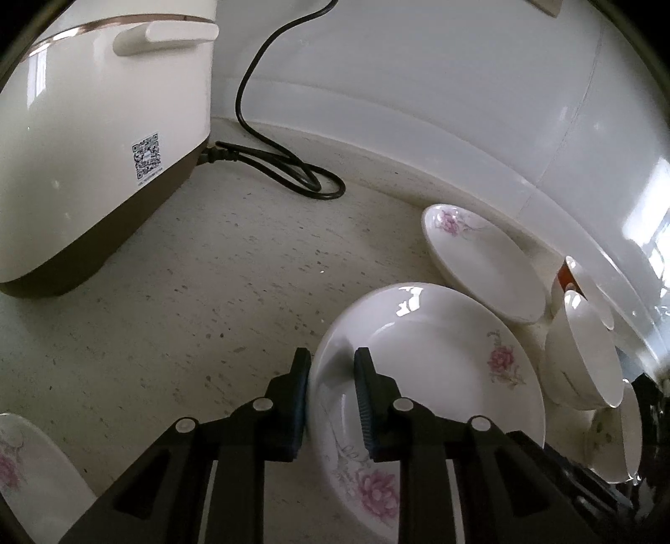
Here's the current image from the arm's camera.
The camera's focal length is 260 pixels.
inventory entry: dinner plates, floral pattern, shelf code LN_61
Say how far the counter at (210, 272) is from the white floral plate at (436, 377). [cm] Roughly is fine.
15
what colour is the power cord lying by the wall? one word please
black
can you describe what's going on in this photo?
a black two-fingered gripper is reaching over a speckled counter, with its fingers at the edge of a white plate with pink flowers. more plates and a few bowls sit around it near a shiny tiled wall. a cream appliance with a cord stands at the upper left.
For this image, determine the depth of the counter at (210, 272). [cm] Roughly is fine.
15
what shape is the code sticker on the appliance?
roughly square
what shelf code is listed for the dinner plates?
LN_61
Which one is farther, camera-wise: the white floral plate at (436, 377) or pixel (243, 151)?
pixel (243, 151)
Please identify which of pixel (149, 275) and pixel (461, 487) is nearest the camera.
pixel (461, 487)
